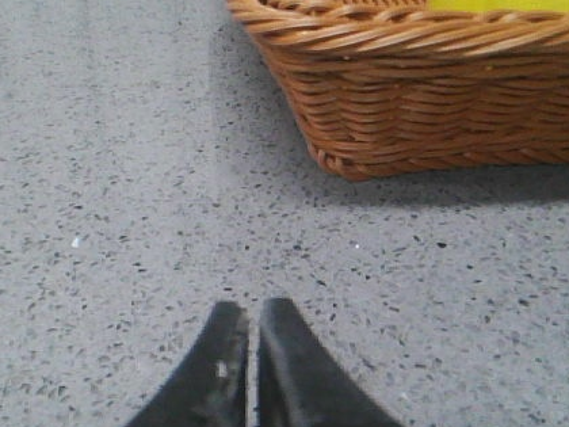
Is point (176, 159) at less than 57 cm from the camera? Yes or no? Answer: Yes
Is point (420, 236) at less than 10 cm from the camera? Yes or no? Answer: No
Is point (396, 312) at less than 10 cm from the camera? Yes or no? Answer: No
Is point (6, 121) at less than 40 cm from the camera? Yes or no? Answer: Yes
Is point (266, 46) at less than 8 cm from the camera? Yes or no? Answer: No
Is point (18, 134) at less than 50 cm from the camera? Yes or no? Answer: Yes
